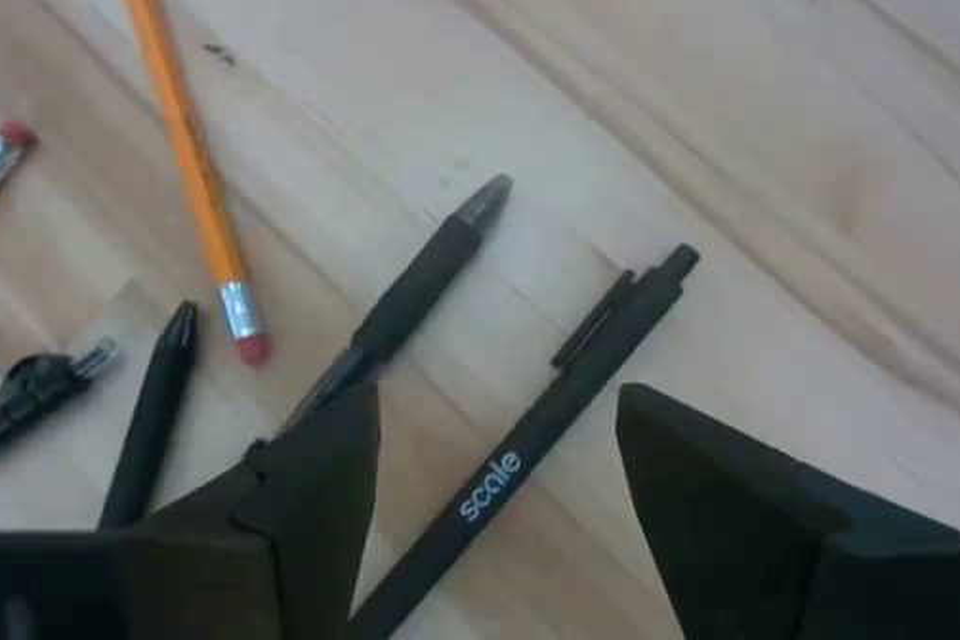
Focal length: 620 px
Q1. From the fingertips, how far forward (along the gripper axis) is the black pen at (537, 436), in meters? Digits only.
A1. 0.027

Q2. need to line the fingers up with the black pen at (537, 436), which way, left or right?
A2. right

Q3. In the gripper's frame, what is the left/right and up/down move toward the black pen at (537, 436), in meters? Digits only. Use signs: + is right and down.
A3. [0.011, 0.024]

